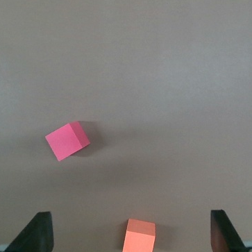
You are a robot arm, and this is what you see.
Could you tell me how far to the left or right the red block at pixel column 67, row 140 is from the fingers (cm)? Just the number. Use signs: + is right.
-15

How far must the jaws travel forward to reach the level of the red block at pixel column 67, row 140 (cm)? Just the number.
38

